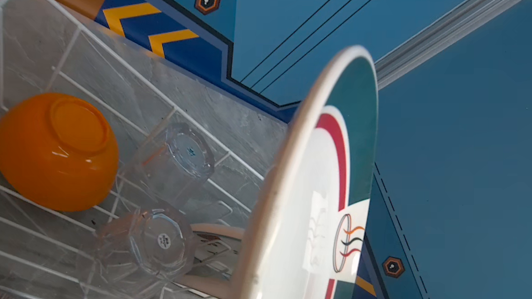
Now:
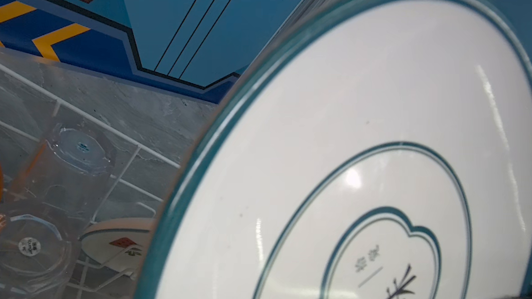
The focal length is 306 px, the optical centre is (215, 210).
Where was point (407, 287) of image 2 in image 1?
moved
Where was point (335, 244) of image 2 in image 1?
moved
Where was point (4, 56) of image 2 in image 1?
[125, 48]
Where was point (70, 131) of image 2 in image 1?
[184, 136]
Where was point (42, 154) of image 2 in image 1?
[161, 152]
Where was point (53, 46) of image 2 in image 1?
[164, 44]
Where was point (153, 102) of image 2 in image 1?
[234, 111]
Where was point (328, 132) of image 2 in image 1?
moved
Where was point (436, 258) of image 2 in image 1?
moved
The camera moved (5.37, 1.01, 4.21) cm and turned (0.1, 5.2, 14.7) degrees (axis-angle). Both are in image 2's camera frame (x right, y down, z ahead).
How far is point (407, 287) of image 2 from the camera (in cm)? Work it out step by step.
Match in image 1: it moved, so can't triangulate
Estimated depth ≈ 12.0 cm
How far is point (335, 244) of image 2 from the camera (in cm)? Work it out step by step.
Match in image 1: it moved, so can't triangulate
Estimated depth ≈ 9.3 cm
